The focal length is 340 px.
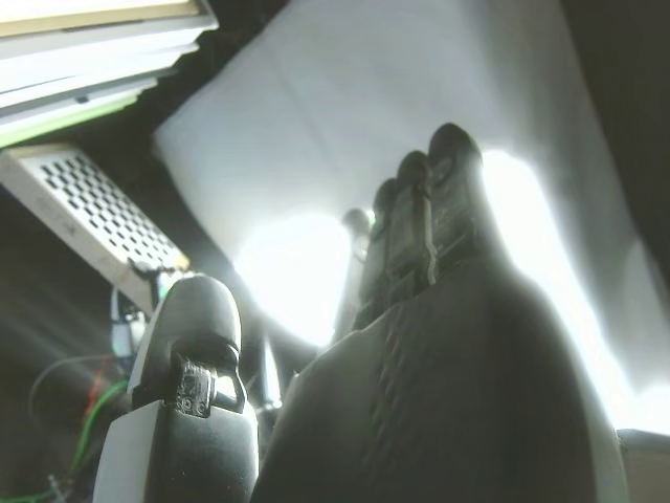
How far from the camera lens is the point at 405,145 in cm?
35.1
